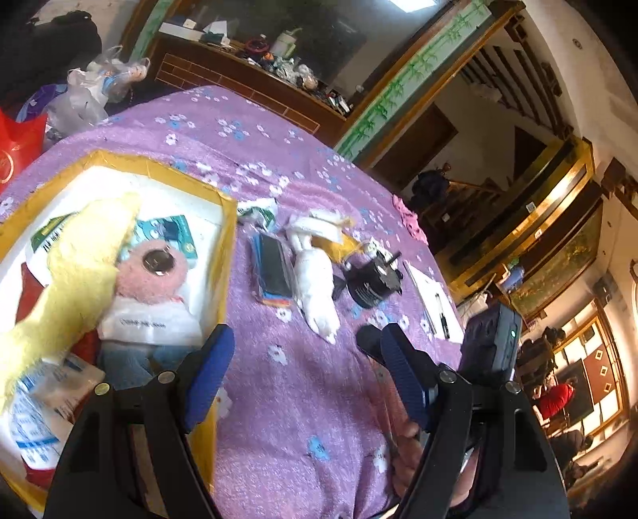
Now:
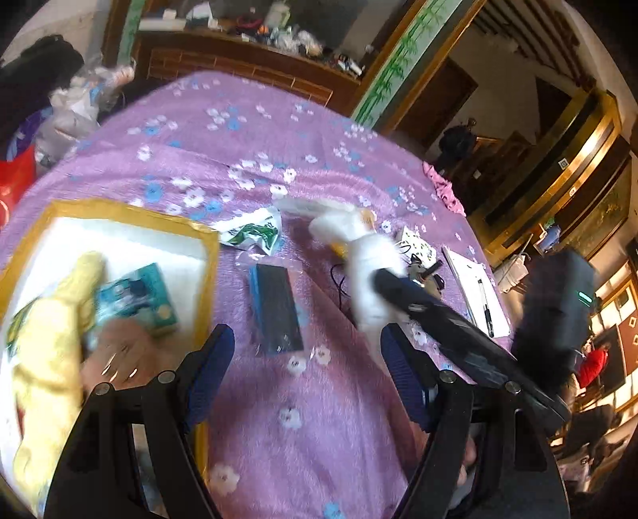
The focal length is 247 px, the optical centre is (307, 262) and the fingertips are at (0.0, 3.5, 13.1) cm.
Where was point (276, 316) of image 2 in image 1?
[272, 274]
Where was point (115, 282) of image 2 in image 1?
[152, 219]
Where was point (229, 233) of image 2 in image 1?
[238, 211]
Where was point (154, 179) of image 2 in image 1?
[181, 159]
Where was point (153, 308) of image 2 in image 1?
[181, 243]
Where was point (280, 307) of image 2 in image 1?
[275, 265]
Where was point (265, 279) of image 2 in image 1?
[265, 246]
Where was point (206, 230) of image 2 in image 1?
[228, 198]
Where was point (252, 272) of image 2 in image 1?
[255, 239]
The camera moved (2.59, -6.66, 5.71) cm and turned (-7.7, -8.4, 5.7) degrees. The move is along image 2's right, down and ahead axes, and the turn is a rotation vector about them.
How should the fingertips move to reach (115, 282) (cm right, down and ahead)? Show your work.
Same point in image 1: (152, 219)
Lens distortion: too large to triangulate
Depth by eye ~ 13.9 cm
Right of the camera ~ -13.9 cm
Down from the camera ~ 1.5 cm
Offset = (right, down, depth) - fingertips = (-13.9, 1.5, 13.9) - (0.0, 3.5, 13.1) = (-13.9, -2.0, 0.8) cm
If I closed now, would that point be between the fingertips? no
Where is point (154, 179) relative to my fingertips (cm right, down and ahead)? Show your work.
Same point in image 1: (181, 159)
Lens distortion: large, but it mostly cancels out here
With the camera's turn undone = (181, 159) rotated by (7.7, 8.4, -5.7) degrees = (207, 138)
Shift in x = 207 - 154 = 53 px
Pixels from centre = 207 - 307 = -100 px
Depth = (focal length * move right - pixels from centre * move ahead) / shift = (247 * 2.59 - (-100) * 5.71) / 53 = (639.73 - (-571)) / 53 = 1210.73 / 53 = 22.8 cm
Right of the camera ~ -17.3 cm
Down from the camera ~ -9.4 cm
Offset = (right, down, depth) - fingertips = (-17.3, -9.4, 22.8) - (0.0, 3.5, 13.1) = (-17.3, -12.9, 9.7) cm
If I closed now, would that point be between the fingertips? no
